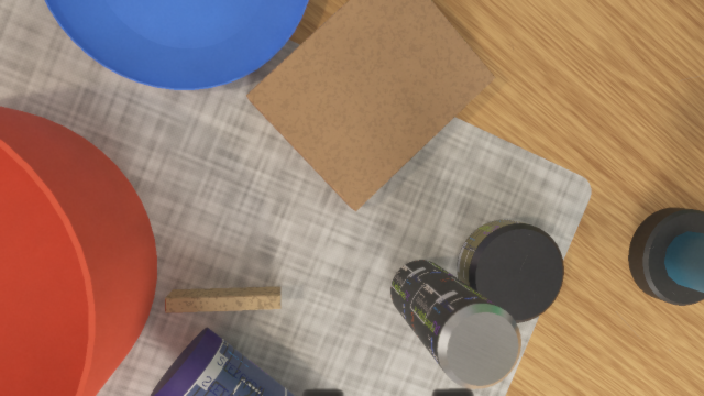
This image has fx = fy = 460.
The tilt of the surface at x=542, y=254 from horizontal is 0 deg.
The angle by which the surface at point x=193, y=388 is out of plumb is 82 deg.
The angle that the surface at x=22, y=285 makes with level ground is 0 deg.
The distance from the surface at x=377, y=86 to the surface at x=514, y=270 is 18.6 centimeters.
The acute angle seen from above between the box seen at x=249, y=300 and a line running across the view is 0 deg.
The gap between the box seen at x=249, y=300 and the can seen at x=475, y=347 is 9.3 centimeters.
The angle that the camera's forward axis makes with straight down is 9 deg.
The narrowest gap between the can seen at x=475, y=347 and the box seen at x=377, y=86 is 6.8 centimeters.
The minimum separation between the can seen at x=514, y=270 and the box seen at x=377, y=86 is 9.1 centimeters.
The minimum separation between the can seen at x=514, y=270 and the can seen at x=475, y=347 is 0.9 centimeters.
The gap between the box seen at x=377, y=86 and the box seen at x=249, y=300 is 8.8 centimeters.
